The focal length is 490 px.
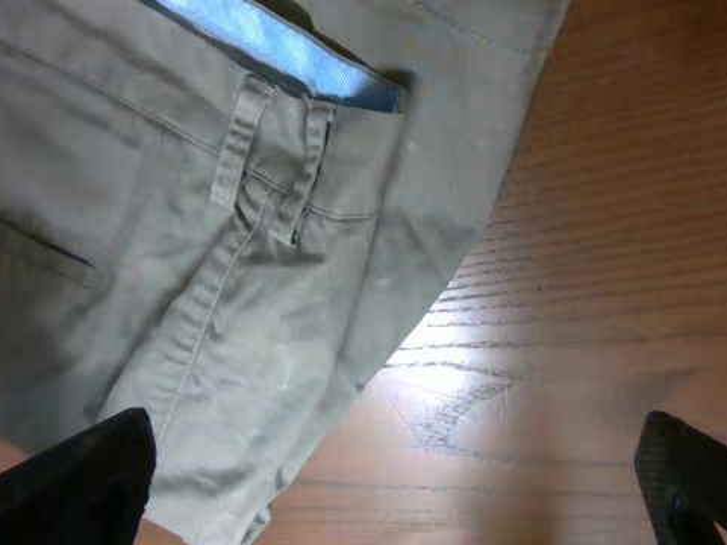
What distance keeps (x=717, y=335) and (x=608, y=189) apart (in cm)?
7.9

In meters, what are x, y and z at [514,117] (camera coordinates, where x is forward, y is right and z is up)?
(0.176, 0.055, 0.057)

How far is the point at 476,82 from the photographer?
174 mm

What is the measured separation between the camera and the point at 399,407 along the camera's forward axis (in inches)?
9.58

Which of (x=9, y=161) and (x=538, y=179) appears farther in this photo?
(x=9, y=161)

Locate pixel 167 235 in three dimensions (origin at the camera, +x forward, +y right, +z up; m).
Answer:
(0.225, -0.087, 0.017)

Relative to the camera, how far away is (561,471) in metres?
0.238

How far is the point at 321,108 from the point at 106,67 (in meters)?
0.092

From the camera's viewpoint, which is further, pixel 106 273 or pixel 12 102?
pixel 106 273

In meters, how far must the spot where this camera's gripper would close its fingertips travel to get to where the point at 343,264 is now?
0.122

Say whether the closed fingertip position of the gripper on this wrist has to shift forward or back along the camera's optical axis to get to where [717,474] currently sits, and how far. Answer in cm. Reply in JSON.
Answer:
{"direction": "back", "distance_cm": 2.5}

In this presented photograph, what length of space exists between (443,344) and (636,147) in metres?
0.113

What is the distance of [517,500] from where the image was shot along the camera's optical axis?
252 mm

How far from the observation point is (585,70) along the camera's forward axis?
0.165 m

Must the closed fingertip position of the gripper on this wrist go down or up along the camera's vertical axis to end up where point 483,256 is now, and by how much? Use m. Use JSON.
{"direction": "up", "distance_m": 0.041}

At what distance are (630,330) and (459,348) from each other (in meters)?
0.073

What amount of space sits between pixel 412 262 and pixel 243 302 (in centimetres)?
8.1

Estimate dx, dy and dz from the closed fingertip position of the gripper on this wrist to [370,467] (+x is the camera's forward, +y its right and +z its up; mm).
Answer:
(169, -2, -70)

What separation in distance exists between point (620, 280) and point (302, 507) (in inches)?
8.50

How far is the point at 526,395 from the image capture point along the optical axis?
8.83 inches

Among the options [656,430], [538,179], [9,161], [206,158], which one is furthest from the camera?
[9,161]

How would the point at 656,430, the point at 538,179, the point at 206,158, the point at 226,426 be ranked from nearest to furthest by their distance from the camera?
the point at 656,430, the point at 538,179, the point at 206,158, the point at 226,426

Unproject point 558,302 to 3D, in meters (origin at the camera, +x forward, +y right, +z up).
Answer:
(0.202, 0.082, -0.012)

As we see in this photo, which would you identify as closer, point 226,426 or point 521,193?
point 521,193

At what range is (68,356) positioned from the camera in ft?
0.895

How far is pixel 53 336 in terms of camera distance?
27.0cm

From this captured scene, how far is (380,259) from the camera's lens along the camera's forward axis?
208 millimetres
